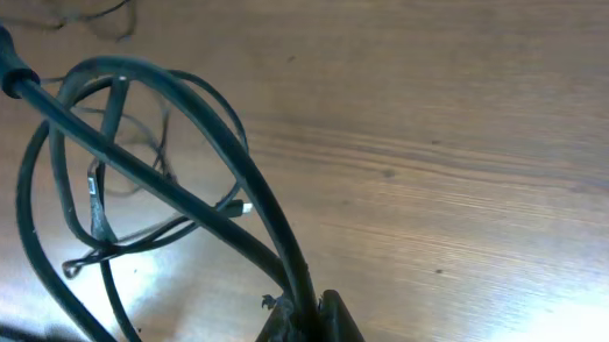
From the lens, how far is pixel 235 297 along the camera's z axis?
474mm

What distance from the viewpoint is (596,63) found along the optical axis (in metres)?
0.333

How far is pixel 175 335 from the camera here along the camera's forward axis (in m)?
0.509

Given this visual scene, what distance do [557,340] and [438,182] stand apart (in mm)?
190

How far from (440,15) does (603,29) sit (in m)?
0.144

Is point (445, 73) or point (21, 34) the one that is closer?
point (445, 73)

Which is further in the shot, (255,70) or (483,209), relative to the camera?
(255,70)

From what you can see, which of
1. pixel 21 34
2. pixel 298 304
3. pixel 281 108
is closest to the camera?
pixel 298 304

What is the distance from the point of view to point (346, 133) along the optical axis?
414mm

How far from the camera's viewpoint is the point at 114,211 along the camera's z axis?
0.530 metres

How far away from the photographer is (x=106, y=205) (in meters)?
0.534

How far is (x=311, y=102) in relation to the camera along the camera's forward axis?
42.5 centimetres

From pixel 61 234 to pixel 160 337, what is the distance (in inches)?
8.49

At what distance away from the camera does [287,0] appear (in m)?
0.428

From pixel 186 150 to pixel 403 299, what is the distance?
1.032 feet

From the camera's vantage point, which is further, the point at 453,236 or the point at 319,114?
the point at 319,114

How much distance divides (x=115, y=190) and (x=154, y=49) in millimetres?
198

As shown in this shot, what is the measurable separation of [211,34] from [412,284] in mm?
374

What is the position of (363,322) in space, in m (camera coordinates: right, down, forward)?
(0.067, 0.170, 0.422)

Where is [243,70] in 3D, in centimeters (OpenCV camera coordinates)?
(-7.1, -12.0, 45.1)

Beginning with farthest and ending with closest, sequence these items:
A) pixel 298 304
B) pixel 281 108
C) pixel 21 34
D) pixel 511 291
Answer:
pixel 21 34
pixel 281 108
pixel 511 291
pixel 298 304

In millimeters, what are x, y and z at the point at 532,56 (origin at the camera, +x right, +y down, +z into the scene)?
(218, -109, 350)

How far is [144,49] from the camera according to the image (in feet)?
1.628
